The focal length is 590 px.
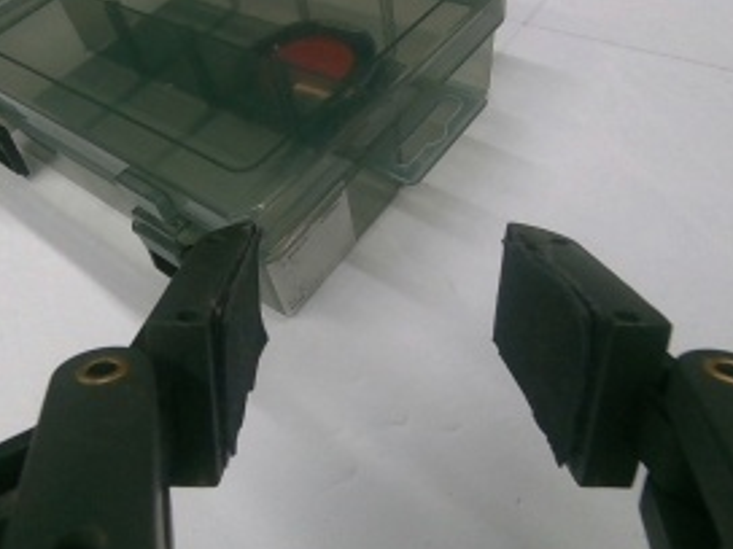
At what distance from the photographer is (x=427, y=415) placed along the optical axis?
163mm

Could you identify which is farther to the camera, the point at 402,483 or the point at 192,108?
the point at 192,108

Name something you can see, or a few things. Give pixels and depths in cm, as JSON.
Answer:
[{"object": "box", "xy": [222, 95], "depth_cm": 23.6}]

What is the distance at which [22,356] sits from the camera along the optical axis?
0.189m

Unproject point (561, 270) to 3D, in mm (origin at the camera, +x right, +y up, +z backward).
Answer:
(28, 1, -86)

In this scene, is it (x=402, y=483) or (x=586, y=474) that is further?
(x=402, y=483)

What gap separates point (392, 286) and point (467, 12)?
9.2 cm

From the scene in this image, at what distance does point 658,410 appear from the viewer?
7.4 centimetres

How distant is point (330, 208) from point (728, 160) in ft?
0.448

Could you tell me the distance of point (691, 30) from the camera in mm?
240

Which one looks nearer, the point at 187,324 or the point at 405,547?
the point at 187,324

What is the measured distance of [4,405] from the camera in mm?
179

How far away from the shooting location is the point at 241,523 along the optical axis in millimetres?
152

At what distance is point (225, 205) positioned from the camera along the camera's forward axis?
14.8cm

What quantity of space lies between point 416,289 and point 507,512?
0.069m

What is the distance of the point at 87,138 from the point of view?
0.172 m

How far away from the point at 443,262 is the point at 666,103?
0.108 m

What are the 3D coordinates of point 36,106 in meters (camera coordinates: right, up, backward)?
(-0.109, 0.056, -0.184)
